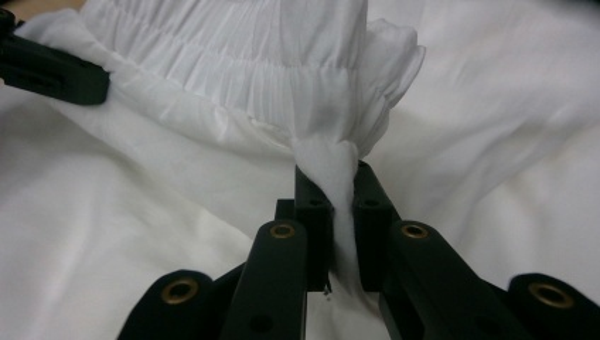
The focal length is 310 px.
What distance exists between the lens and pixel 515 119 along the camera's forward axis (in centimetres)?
20.8

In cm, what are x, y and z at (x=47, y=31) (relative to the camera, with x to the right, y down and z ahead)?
(-12.4, -6.9, 15.0)

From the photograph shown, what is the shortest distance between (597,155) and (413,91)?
0.117m

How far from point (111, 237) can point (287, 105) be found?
14.6cm

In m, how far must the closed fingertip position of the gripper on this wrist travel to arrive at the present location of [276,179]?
0.019

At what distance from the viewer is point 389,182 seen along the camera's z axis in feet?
0.622

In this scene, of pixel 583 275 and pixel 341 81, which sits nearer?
pixel 341 81

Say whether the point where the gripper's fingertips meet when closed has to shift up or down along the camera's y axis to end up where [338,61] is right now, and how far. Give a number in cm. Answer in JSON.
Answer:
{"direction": "up", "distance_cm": 4.0}

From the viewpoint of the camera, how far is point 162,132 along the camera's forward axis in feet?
0.455

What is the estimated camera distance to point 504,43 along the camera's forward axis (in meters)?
0.254

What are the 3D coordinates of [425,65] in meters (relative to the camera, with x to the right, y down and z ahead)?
(0.102, -0.085, 0.247)

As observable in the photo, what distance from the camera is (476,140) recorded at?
20.1 centimetres

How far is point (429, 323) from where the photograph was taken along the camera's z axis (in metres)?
0.051

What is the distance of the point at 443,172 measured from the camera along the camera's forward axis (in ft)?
0.624

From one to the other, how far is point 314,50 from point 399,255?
6.3 cm

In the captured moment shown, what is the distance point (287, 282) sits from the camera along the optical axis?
0.056m

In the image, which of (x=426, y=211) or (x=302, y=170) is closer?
(x=302, y=170)

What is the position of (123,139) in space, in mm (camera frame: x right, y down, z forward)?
(-83, -15, 145)

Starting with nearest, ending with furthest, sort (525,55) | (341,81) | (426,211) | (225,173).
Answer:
(341,81)
(225,173)
(426,211)
(525,55)

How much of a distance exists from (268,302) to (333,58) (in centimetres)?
6.9

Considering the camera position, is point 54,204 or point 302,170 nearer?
point 302,170

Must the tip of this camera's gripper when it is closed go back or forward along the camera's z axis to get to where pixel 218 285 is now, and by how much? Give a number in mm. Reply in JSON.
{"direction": "back", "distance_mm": 51}

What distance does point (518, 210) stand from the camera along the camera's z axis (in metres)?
0.173

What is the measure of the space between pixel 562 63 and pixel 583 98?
0.039 m

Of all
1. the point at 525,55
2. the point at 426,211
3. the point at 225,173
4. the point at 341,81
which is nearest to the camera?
the point at 341,81

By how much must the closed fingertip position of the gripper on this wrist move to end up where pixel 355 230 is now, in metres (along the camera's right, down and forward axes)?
(0.005, 0.007, -0.035)
